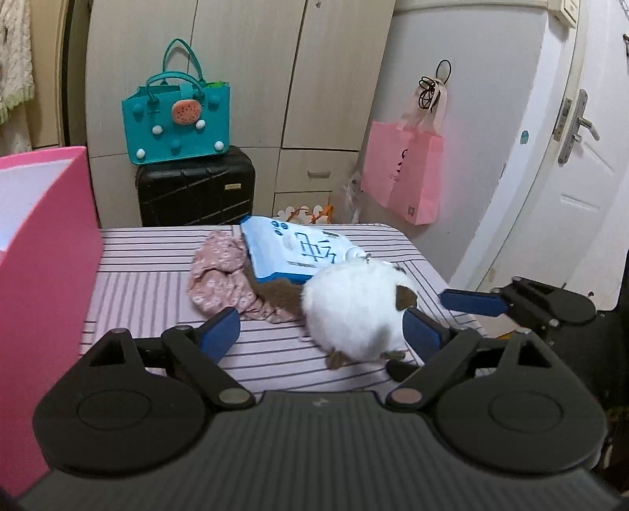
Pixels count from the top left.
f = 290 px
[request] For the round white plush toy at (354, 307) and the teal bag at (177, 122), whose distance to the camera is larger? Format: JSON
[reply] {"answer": "teal bag"}
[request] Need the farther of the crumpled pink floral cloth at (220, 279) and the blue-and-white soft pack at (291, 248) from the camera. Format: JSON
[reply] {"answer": "blue-and-white soft pack"}
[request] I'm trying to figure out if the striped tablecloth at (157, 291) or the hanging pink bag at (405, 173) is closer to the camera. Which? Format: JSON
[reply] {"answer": "striped tablecloth"}
